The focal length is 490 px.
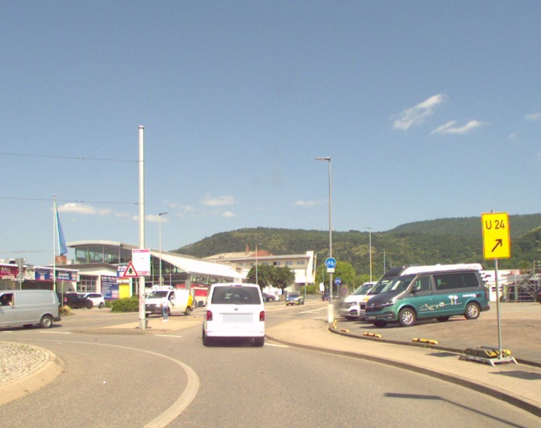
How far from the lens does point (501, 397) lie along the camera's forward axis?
7.09 m

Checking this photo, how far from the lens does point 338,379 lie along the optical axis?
8.73m

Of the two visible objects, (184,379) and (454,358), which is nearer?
(184,379)

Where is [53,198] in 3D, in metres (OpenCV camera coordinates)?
(-14.70, -0.97, 32.94)

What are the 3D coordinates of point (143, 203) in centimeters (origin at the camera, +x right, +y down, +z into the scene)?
(-606, -45, 2322)

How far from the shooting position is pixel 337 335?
17.0 meters

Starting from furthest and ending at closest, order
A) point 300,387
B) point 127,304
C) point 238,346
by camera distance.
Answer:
point 127,304, point 238,346, point 300,387

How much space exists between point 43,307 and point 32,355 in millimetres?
15476

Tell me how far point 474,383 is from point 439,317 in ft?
42.5

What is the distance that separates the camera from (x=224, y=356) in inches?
465

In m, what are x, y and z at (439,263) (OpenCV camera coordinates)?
(7.76, 2.34, 23.15)

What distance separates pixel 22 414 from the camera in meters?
5.52

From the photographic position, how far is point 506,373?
858 centimetres

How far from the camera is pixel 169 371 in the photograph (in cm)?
894

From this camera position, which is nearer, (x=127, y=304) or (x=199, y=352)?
(x=199, y=352)

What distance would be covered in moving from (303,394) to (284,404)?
77cm

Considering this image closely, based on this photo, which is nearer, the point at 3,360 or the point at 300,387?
the point at 300,387

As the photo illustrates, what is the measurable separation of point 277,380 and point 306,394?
4.39ft

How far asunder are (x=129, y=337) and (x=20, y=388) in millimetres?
11873

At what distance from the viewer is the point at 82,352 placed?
11.9 meters

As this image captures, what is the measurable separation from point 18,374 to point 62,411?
2.31 metres

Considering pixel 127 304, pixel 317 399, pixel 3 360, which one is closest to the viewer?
pixel 317 399

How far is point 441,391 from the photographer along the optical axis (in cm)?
769
